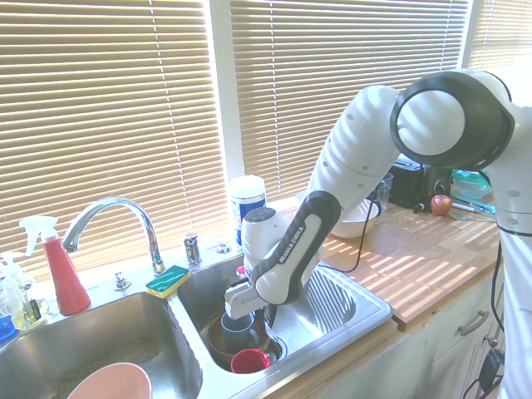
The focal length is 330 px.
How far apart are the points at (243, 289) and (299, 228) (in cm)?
28.6
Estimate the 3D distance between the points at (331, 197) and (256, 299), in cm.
37.5
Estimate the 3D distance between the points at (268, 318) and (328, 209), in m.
0.446
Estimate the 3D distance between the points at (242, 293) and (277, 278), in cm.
19.0
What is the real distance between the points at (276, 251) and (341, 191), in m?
0.157
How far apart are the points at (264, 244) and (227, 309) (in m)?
0.198
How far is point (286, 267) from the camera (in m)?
0.572
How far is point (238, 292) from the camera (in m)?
0.744
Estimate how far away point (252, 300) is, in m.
0.768
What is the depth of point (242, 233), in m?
0.706
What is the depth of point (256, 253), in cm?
69.5
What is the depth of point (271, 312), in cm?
83.1
